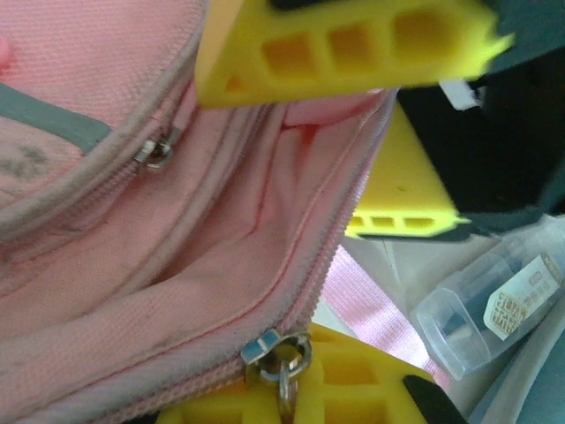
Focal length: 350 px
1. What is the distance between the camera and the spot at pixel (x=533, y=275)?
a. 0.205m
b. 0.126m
a.
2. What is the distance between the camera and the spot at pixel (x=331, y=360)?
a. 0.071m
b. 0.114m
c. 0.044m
a.
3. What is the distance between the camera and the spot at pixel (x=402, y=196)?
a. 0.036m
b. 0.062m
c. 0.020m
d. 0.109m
d.
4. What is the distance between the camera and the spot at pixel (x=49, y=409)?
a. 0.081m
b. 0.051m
b.
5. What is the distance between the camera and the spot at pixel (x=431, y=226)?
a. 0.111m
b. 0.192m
a.
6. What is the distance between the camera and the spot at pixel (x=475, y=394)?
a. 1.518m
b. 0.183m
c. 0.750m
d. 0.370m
b.
